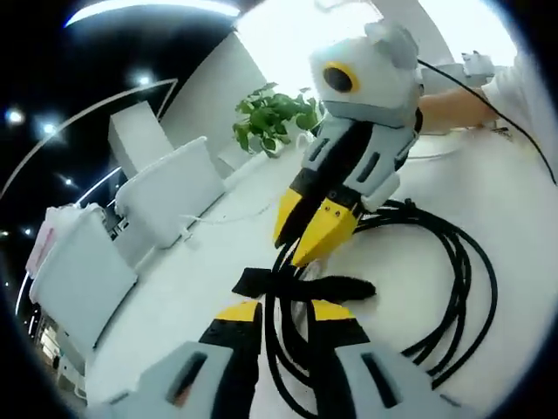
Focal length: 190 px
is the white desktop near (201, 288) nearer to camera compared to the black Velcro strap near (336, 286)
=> no
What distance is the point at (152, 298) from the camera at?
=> 268 mm
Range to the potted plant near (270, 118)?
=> 663 mm
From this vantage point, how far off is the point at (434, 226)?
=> 114 mm
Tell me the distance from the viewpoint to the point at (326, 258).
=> 161 mm
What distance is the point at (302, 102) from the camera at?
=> 723 mm
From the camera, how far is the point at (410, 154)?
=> 230 mm
